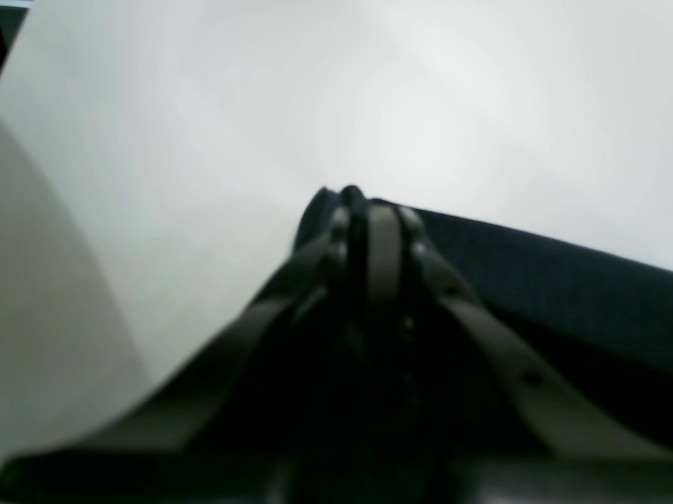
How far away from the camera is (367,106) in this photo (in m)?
0.210

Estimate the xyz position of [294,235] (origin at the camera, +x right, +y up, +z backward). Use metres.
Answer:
(-0.021, 0.008, -0.196)

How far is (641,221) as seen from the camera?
194 millimetres

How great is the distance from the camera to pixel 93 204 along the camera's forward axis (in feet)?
0.661

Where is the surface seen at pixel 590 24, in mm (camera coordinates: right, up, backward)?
(154, 139, -219)

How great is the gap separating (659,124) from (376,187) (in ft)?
0.559

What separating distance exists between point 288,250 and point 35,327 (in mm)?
124

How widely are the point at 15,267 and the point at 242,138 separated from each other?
4.98 inches

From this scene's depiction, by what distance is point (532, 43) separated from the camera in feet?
0.712

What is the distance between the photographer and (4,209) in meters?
0.202

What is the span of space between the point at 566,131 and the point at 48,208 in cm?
27.8

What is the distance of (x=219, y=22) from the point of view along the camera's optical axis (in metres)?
0.222

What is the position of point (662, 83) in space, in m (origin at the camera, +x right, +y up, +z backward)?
(0.194, 0.101, -0.211)

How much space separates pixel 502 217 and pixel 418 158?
0.055 metres

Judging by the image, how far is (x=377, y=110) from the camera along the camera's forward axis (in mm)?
210

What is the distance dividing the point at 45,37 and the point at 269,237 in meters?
0.172

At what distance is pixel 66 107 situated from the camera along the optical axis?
0.213m

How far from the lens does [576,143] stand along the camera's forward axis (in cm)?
20.4
